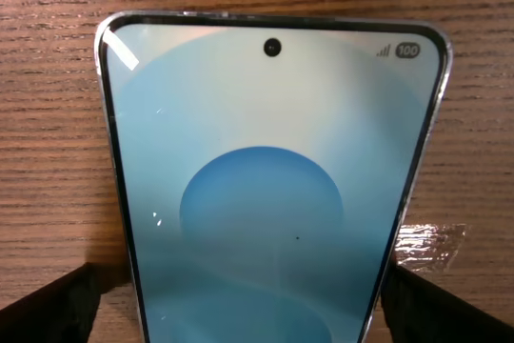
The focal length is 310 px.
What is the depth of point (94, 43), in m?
0.067
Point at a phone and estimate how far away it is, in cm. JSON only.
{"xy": [269, 109], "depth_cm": 6.5}
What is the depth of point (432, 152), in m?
0.078
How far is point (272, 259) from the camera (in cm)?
8.4
